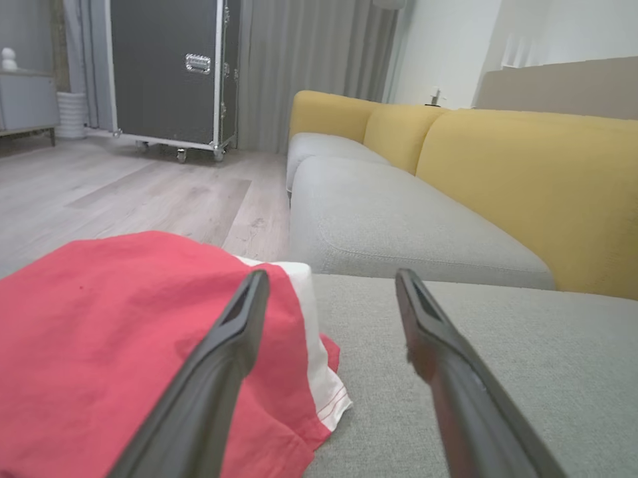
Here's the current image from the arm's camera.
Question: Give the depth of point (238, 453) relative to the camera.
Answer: About 148 millimeters

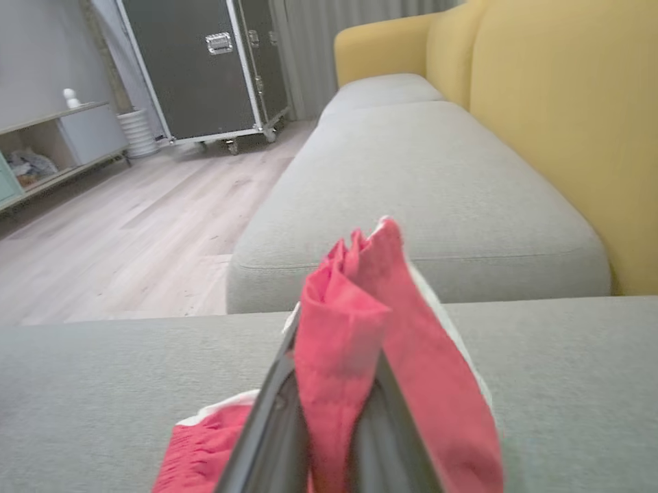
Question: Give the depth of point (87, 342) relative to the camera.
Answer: About 339 millimeters

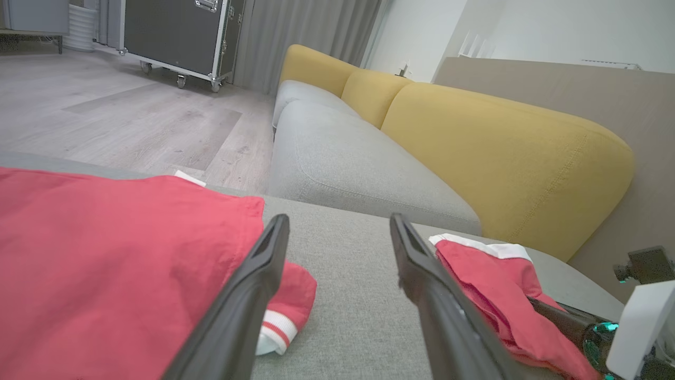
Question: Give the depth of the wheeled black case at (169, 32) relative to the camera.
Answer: About 1886 millimeters

